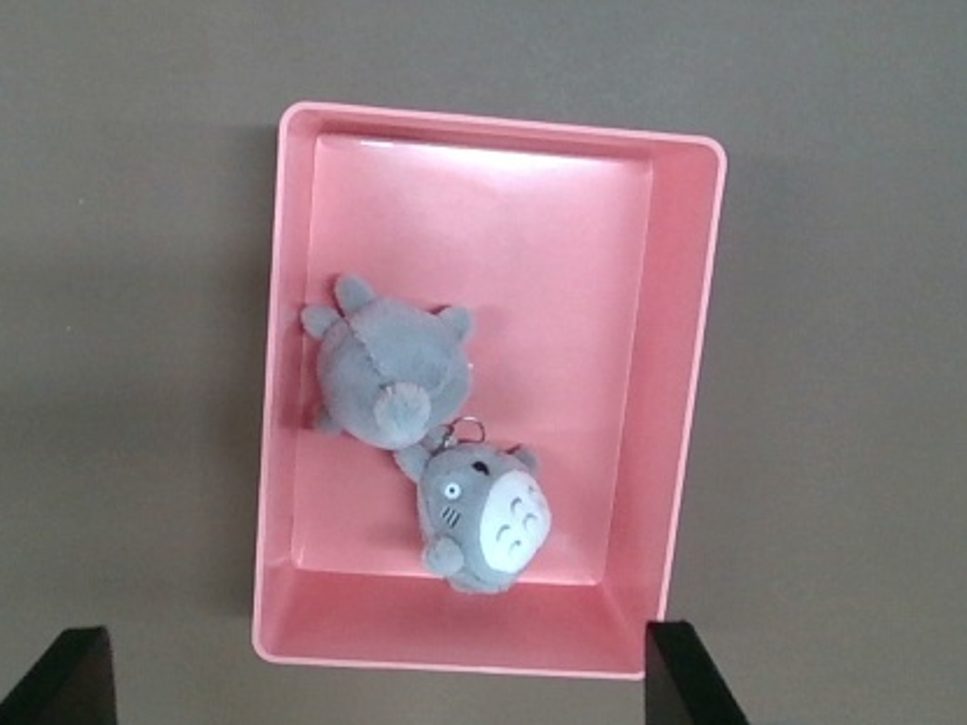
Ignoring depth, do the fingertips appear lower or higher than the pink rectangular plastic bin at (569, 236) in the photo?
Lower.
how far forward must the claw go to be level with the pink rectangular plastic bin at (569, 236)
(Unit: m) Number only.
0.433
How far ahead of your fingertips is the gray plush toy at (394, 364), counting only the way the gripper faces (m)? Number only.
0.363
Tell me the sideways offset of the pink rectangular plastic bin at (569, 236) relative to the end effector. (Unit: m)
0.100 right
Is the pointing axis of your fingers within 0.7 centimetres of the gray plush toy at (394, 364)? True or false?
False.
